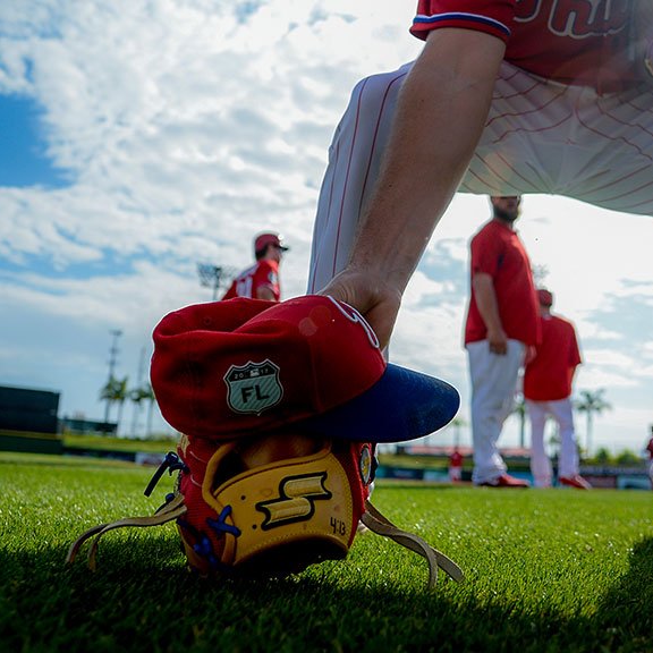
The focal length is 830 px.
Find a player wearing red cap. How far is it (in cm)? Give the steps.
Pixel: (497, 336)
Opposite edges: (490, 484), (503, 198)
Size in the image = √((503 − 490)² + (484 − 198)²) = 286 px
Physical size ≈ 150.1 cm
Depth = focal length × physical size ÷ size in the image = 830 × 150.1 ÷ 286 = 435.6 cm
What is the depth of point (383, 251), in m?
0.950
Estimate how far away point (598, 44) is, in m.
1.375
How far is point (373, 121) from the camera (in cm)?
128.8
